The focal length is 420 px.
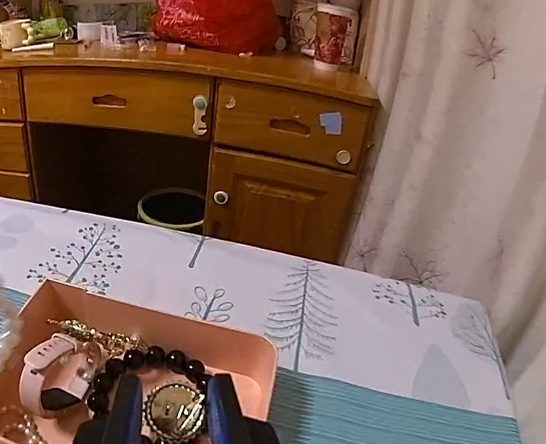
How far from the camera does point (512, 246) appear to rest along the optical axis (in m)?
0.427

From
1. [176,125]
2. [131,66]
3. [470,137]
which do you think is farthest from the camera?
[176,125]

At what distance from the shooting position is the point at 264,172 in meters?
0.959

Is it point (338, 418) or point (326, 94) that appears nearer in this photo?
point (338, 418)

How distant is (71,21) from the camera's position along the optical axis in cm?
125.9

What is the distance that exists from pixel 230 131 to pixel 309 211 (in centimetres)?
26.2

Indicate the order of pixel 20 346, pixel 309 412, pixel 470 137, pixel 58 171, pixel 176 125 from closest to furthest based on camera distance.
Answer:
pixel 20 346
pixel 309 412
pixel 470 137
pixel 176 125
pixel 58 171

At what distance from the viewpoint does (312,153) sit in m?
0.925

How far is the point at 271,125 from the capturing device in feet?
2.958

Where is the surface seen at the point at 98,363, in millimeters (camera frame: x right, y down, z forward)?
(-119, 97, 258)

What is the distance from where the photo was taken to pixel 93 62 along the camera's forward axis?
0.841m

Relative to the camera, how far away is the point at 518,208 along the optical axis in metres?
0.428

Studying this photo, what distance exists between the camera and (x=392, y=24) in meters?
0.820

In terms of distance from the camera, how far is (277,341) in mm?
329

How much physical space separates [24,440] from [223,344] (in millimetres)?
151

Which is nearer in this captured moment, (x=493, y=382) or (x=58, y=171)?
(x=493, y=382)

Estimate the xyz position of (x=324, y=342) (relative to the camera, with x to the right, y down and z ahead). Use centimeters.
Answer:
(4.6, 9.8, 33.8)

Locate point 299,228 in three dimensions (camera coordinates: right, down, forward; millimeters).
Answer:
(66, 16, 1028)

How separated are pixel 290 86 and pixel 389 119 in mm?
215

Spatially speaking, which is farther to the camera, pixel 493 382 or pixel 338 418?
pixel 493 382

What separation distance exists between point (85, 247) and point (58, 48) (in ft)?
2.749

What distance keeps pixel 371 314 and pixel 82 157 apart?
114.6 cm

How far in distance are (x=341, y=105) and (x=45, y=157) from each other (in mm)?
803
